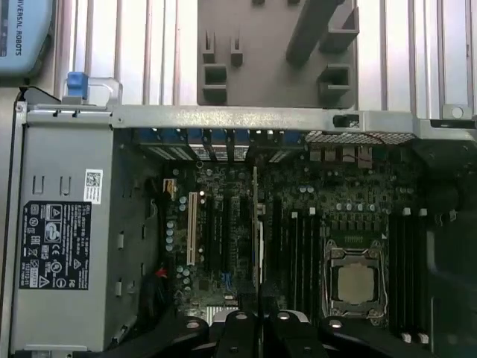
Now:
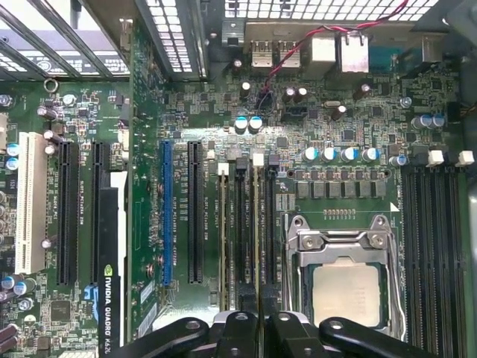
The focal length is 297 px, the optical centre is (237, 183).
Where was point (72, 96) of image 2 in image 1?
[210, 170]
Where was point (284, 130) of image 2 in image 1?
[324, 192]
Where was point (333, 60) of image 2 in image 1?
[353, 160]
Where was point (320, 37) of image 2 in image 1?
[347, 148]
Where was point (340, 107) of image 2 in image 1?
[356, 182]
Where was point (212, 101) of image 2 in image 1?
[285, 174]
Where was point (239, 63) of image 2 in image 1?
[302, 157]
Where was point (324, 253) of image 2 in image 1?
[344, 260]
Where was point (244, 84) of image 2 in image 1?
[305, 168]
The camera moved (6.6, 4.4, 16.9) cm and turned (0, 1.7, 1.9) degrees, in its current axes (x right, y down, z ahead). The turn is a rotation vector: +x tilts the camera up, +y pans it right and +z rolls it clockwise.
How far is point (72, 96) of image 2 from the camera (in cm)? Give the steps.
Same point in image 1: (210, 170)
Lens distortion: small
With the camera's turn undone = (210, 170) rotated by (0, -1.7, -1.9) degrees = (201, 171)
Disparity in x = 201 − 72 = 129 px
Pixels from centre = 201 − 237 = -36 px
Depth = (focal length × move right − pixels from centre × move ahead) / disparity = (297 × 6.6 − (-36) × 16.9) / 129 = (1960.2 − (-608.4)) / 129 = 2568.6 / 129 = 19.9 cm
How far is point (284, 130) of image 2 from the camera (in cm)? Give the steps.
Same point in image 1: (324, 192)
Lens distortion: small
With the camera's turn undone = (324, 192) rotated by (0, -1.7, -1.9) degrees = (315, 189)
Disparity in y = 189 − 130 = 59 px
Pixels from centre = 189 − 183 = 6 px
Depth = (focal length × move down − pixels from centre × move ahead) / disparity = (297 × 4.4 − 6 × 16.9) / 59 = (1306.8 − 101.4) / 59 = 1205.4 / 59 = 20.4 cm
